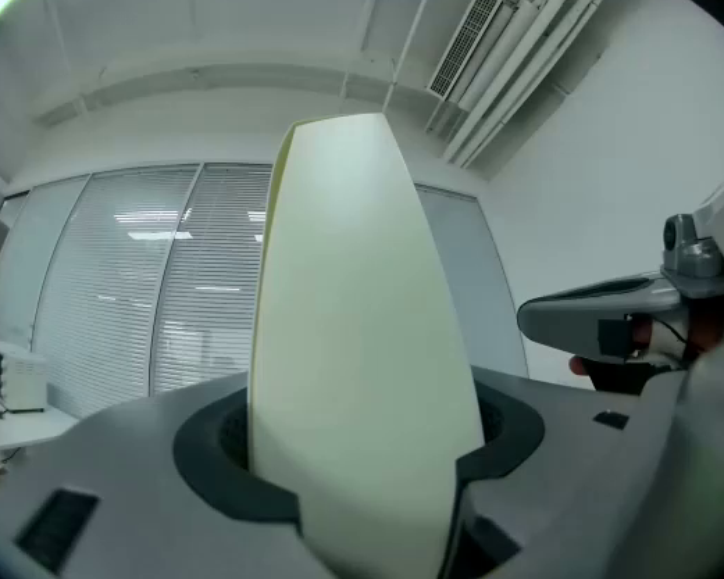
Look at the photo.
**The point at column 517, row 132 is how far from the camera, in centimetres? Leave out the unit.**
128.0

**Farther one, the point at column 198, row 342 or the point at column 480, row 256?**
point at column 480, row 256

**From the camera, how far is the point at column 446, row 217, in centimetres? Leave out the unit.**
138.9

**How far is the point at column 532, row 142 away from the point at column 179, row 335, in centimetres? Leave out the unit.**
254.4

**Please verify whether the lens is less than 60 centimetres from the point at column 539, row 227. Yes or no?**
No.

**How much distance separates the camera from the point at column 179, row 335, in centimetres? Leave out the unit.**
74.7

